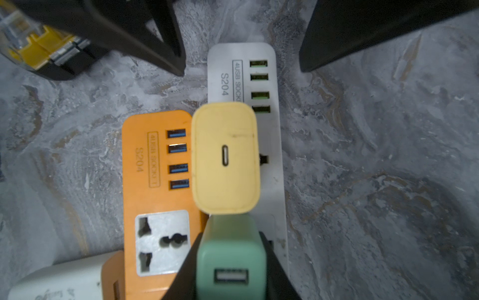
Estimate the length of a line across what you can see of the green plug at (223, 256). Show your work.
Real size ≈ 2.7 cm
Endpoints: (196, 256), (266, 256)
Apparent size = 266 - 196 = 70 px
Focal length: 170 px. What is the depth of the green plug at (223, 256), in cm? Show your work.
Distance = focal length × real size / apparent size = 170 × 2.7 / 70 = 6.6 cm
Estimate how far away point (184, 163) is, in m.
0.111
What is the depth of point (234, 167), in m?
0.074
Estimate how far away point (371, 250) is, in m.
0.134
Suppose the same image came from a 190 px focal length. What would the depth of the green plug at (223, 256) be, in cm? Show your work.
Distance = focal length × real size / apparent size = 190 × 2.7 / 70 = 7.3 cm
